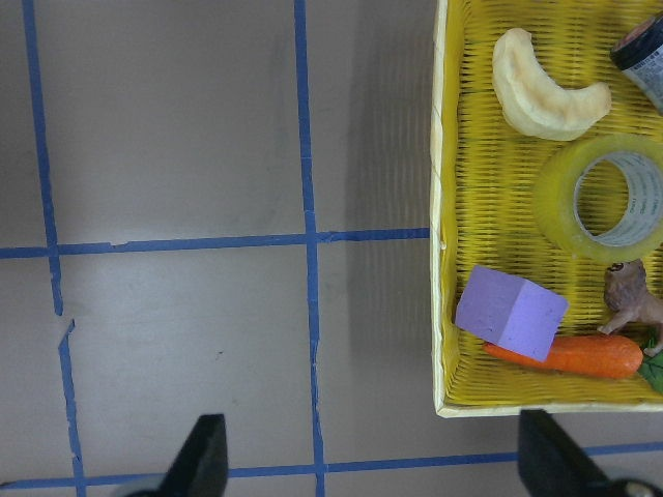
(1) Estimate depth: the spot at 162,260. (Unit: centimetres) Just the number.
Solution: 46.0
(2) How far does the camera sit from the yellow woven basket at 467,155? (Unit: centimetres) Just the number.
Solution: 44.9
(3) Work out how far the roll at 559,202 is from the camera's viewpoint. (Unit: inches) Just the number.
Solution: 16.1
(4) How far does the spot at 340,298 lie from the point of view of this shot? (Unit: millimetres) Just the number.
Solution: 470
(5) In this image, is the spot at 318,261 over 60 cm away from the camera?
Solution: no
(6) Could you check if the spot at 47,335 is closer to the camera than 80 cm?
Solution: yes
